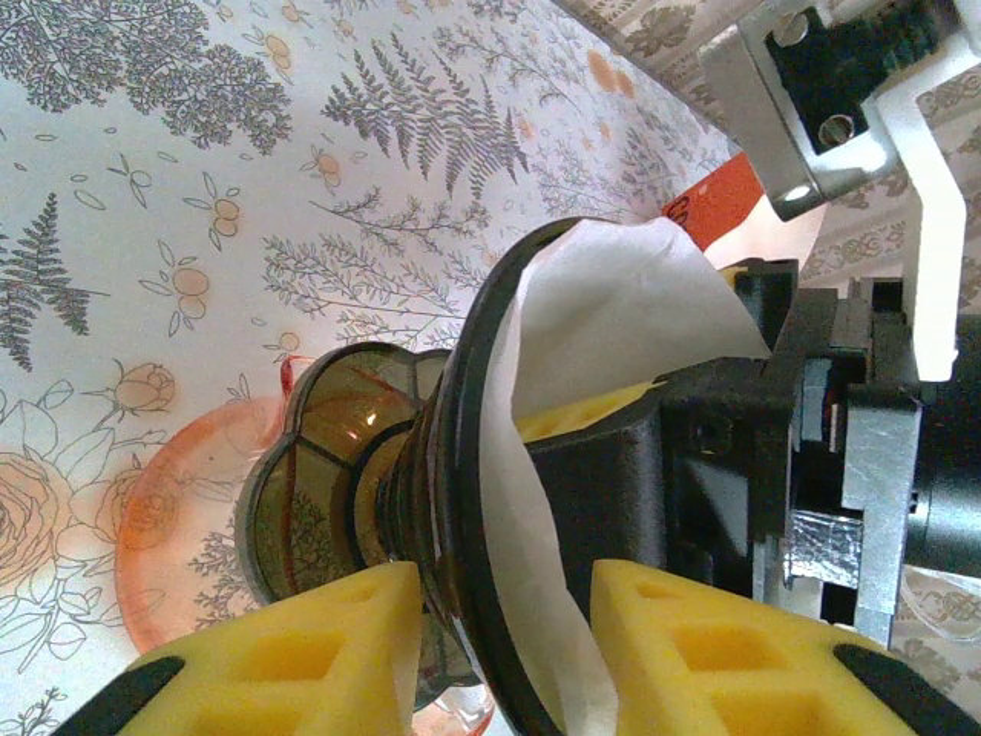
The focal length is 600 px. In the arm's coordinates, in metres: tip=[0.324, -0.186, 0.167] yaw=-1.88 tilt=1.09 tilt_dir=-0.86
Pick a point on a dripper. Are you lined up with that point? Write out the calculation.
Dripper: pixel (330, 460)
Where the gripper would land if lowered straight down: (507, 587)
Gap right in the picture ≈ 0.001 m
Gap up in the picture ≈ 0.032 m
Picture right, in the arm's axes = (cos(yaw), sin(yaw)) = (cos(-1.88), sin(-1.88)) = (-0.304, -0.953)
Picture up, in the arm's axes = (-sin(yaw), cos(yaw)) = (0.953, -0.304)
Move = gap right · picture right + gap up · picture up = 0.001 · (-0.304, -0.953) + 0.032 · (0.953, -0.304) = (0.030, -0.011) m
New position = tip + move = (0.324, -0.186) + (0.030, -0.011) = (0.354, -0.197) m
Length of the move = √(0.030² + (-0.011)²) = 0.032 m
Lined up (within 0.02 m)? 0.032 ≥ 0.02, so no
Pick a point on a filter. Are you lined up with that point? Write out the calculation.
Filter: pixel (613, 331)
Where the gripper would land if lowered straight down: (507, 587)
Gap right in the picture ≈ 0.029 m
Gap up in the picture ≈ 0.052 m
Picture right, in the arm's axes = (cos(yaw), sin(yaw)) = (cos(-1.88), sin(-1.88)) = (-0.304, -0.953)
Picture up, in the arm's axes = (-sin(yaw), cos(yaw)) = (0.953, -0.304)
Move = gap right · picture right + gap up · picture up = 0.029 · (-0.304, -0.953) + 0.052 · (0.953, -0.304) = (0.041, -0.043) m
New position = tip + move = (0.324, -0.186) + (0.041, -0.043) = (0.365, -0.229) m
Length of the move = √(0.041² + (-0.043)²) = 0.059 m
Lined up (within 0.02 m)? 0.059 ≥ 0.02, so no
